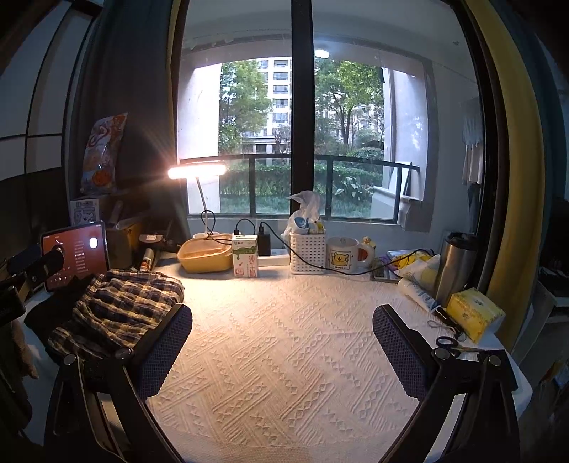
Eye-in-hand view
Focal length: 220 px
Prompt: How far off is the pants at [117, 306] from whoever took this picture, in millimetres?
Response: 324 mm

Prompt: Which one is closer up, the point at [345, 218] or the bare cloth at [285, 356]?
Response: The bare cloth at [285, 356]

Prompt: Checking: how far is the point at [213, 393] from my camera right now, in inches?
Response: 9.8 in

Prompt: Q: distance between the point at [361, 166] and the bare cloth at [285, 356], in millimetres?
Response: 2166 mm

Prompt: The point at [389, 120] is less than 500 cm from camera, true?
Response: Yes

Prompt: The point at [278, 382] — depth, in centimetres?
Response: 27.6 cm

